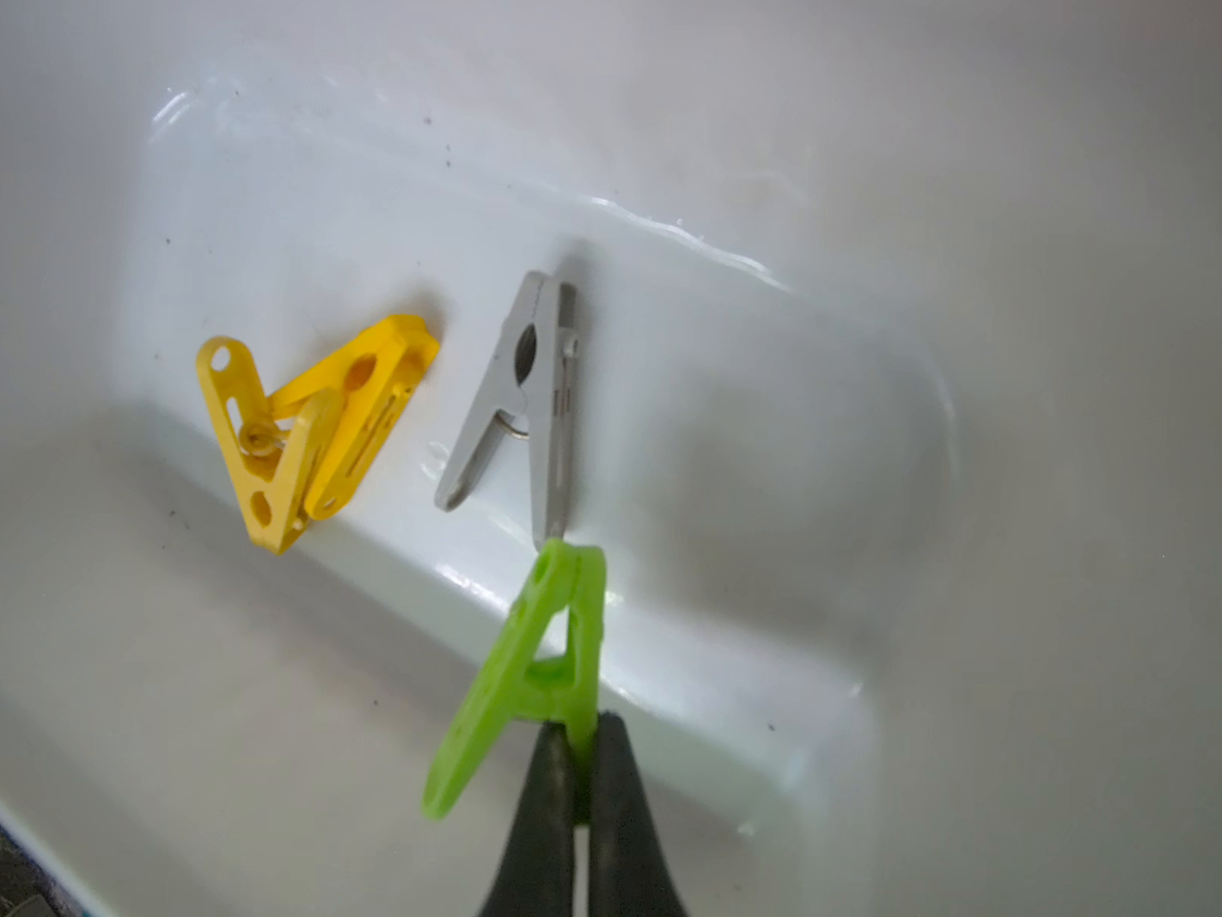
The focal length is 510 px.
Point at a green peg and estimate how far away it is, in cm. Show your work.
Position in the image: (530, 689)
Opposite edges: (482, 666), (597, 724)
Size in the image = sqrt((597 - 482)^2 + (724 - 666)^2) = 129 px
Actual size: about 2.1 cm
Distance = focal length * actual size / size in the image = 510 * 2.1 / 129 = 8.3 cm
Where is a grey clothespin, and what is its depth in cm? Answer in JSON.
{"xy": [530, 371], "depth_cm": 10.5}
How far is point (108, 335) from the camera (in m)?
0.151
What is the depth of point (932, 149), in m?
0.085
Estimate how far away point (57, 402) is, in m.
0.147
